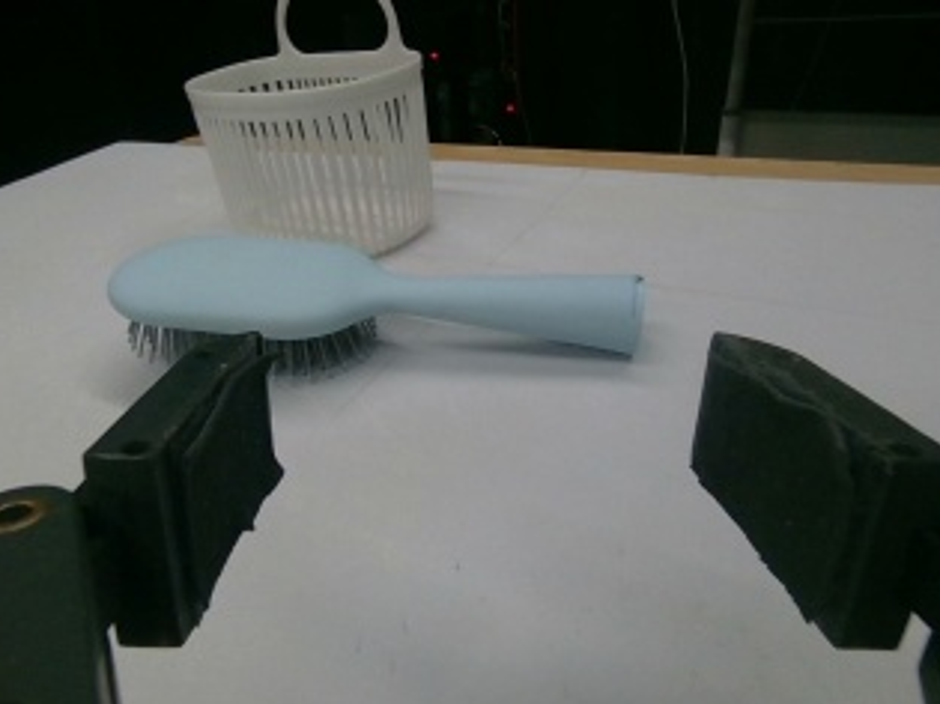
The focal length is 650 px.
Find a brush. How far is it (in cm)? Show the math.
Pixel: (299, 290)
Opposite edges: (108, 285), (636, 343)
Size in the image = √((636 − 108)² + (343 − 285)²) = 531 px
True size ≈ 21.1 cm
Distance = focal length × true size ÷ size in the image = 650 × 21.1 ÷ 531 = 25.8 cm
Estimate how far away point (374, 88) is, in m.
0.30
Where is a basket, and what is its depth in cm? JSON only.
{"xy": [311, 123], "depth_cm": 30.5}
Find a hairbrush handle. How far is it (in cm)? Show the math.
Pixel: (565, 308)
Opposite edges: (413, 314), (643, 314)
Size in the image = 643 − 413 = 230 px
True size ≈ 8.7 cm
Distance = focal length × true size ÷ size in the image = 650 × 8.7 ÷ 230 = 24.6 cm
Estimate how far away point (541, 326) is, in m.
0.25
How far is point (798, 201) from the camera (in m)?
0.35
